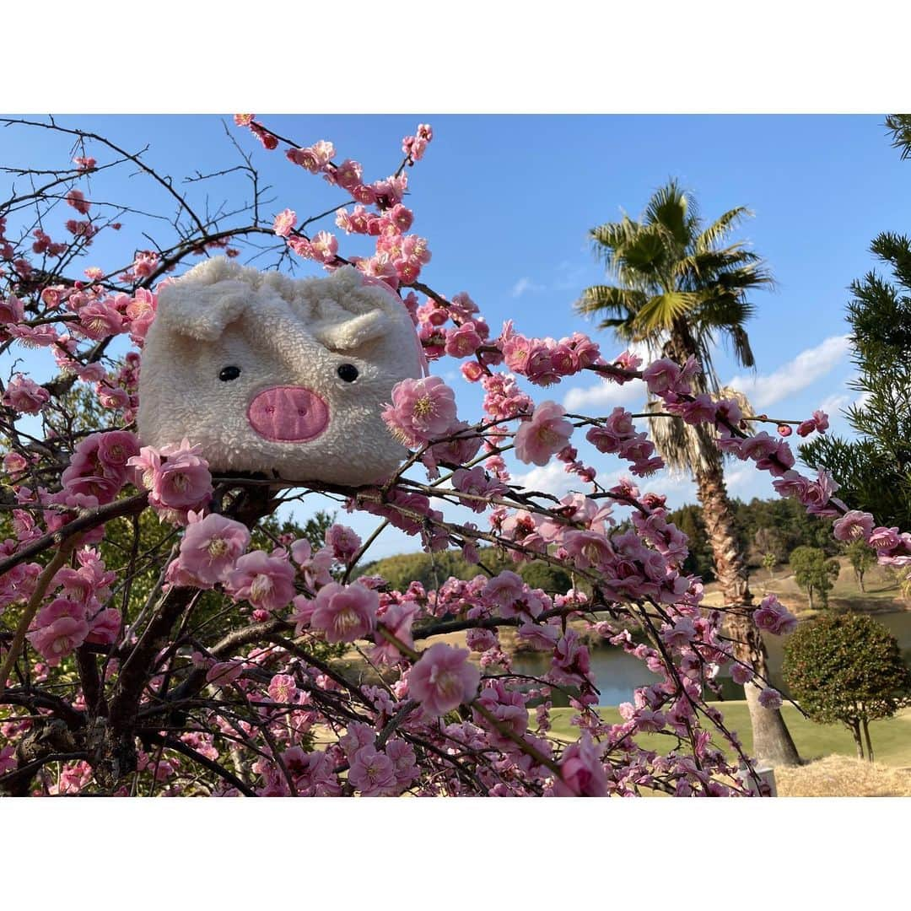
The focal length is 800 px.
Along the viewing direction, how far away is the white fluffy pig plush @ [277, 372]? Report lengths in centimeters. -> 41.2 centimeters.
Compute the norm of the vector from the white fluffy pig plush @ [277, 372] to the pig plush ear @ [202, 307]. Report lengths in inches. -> 2.0 inches.
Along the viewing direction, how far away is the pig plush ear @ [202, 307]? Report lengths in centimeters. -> 40.8 centimeters.
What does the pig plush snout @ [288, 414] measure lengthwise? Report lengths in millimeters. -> 40 millimeters.
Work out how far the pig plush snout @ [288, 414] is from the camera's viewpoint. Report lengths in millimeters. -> 398 millimeters.
